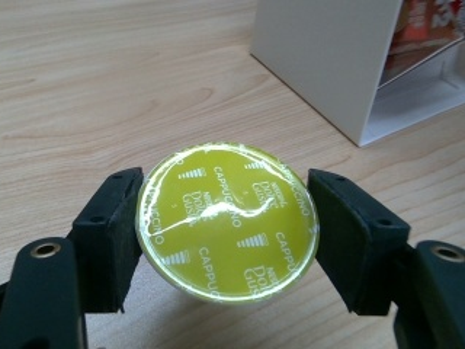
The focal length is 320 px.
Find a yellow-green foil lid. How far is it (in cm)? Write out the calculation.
Pixel: (228, 229)
Endpoints: (137, 223), (317, 223)
Span in the image = 317 - 137 = 180 px
True span ~ 4.6 cm
Distance = focal length * true span / span in the image = 320 * 4.6 / 180 = 8.2 cm
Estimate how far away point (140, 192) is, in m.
0.09
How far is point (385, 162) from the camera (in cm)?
19.0
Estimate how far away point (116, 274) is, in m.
0.07
